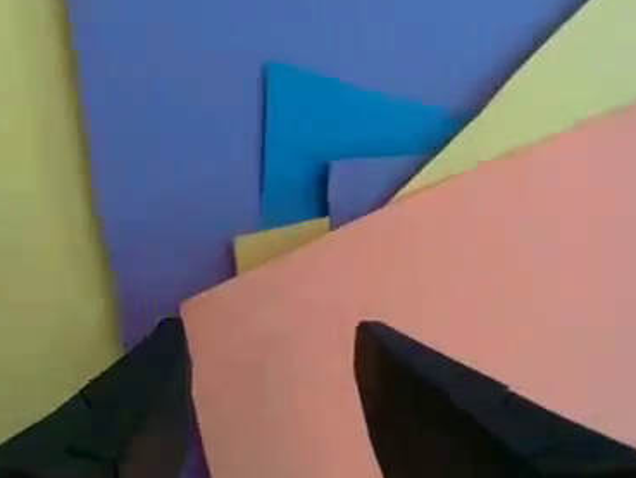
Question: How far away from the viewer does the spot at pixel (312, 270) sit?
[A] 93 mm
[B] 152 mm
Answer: B

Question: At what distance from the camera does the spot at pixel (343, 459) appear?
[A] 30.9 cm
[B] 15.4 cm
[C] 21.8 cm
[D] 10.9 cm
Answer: B

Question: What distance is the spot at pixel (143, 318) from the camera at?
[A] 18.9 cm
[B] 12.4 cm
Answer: B

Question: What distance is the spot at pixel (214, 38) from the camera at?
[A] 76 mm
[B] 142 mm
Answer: B

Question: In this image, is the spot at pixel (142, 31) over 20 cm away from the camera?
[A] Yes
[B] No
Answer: B

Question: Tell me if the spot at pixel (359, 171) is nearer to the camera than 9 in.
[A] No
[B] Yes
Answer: B

